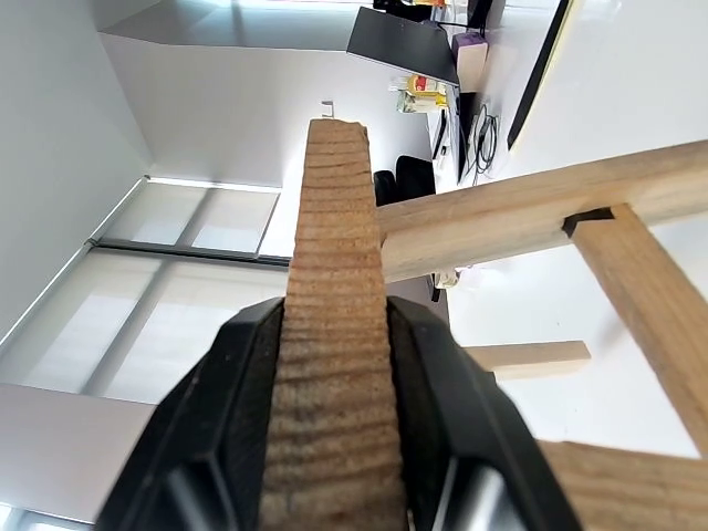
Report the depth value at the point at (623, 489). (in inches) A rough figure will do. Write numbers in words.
three inches
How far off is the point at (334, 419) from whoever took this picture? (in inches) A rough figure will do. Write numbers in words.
three inches
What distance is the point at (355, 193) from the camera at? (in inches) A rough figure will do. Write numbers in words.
five inches
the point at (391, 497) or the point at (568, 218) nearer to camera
the point at (391, 497)
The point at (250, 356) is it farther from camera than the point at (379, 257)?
no
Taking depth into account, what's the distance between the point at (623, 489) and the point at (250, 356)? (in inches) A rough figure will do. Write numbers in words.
three inches
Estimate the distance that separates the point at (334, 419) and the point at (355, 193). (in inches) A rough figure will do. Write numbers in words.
three inches
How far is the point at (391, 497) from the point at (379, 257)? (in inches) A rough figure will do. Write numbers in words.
two inches
